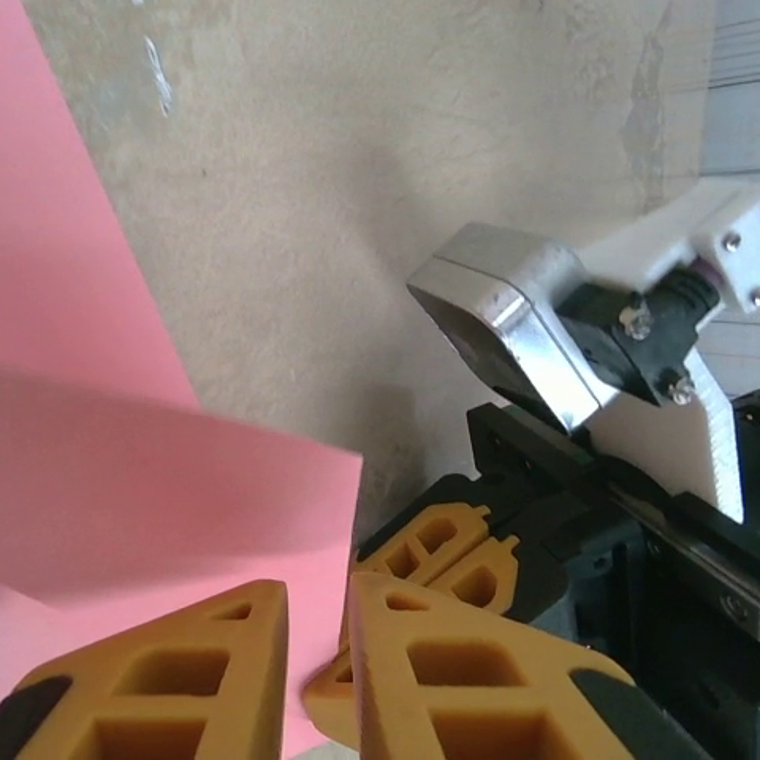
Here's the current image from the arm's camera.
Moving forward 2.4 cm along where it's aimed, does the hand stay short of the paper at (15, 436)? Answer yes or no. no
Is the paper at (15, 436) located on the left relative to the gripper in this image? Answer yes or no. yes
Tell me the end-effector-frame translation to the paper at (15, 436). left 4.7 cm, up 2.1 cm, forward 1.3 cm
